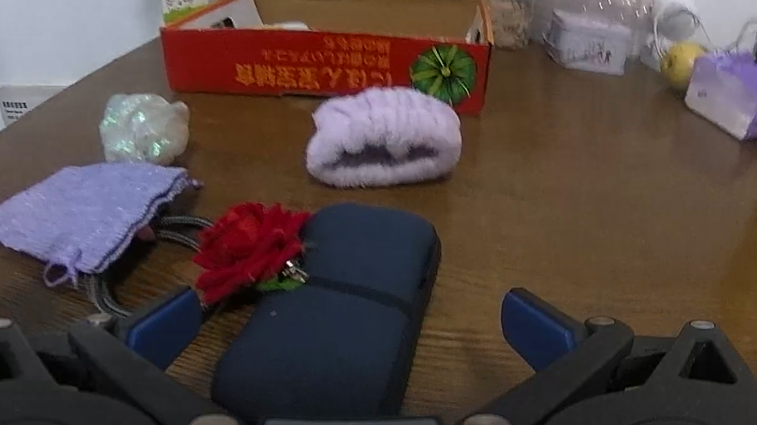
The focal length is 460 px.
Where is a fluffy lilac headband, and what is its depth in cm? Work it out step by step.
Position in the image: (384, 138)
Edge pixels: (308, 141), (461, 132)
Span in pixels = sqrt((461 - 308)^2 + (141 - 132)^2) = 153 px
True span ≈ 9.7 cm
Depth = focal length * true span / span in pixels = 460 * 9.7 / 153 = 29.2 cm
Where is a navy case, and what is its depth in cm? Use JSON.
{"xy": [336, 318], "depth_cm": 17.6}
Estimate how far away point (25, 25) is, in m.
0.888
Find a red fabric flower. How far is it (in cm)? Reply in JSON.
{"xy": [252, 250], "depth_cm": 19.3}
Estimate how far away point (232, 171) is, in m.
0.330
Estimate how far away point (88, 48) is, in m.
0.886
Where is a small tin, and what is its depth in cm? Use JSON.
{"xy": [589, 41], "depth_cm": 53.3}
